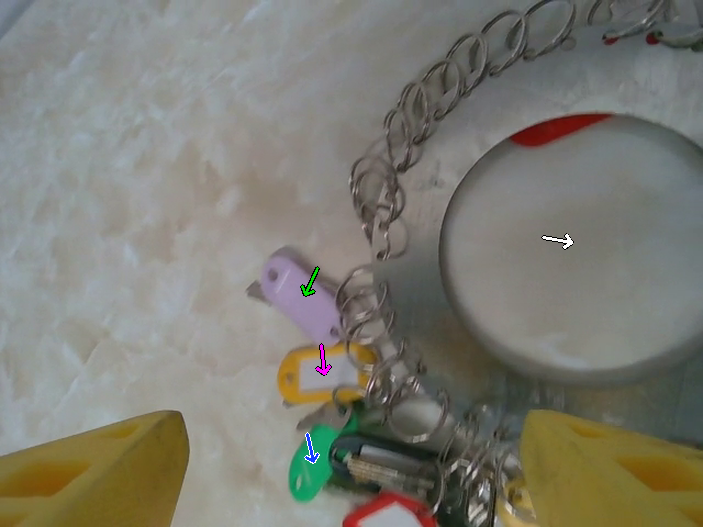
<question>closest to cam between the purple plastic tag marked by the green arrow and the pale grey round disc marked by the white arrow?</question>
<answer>the pale grey round disc</answer>
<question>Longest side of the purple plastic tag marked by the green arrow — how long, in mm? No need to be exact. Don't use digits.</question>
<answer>forty-seven millimetres</answer>
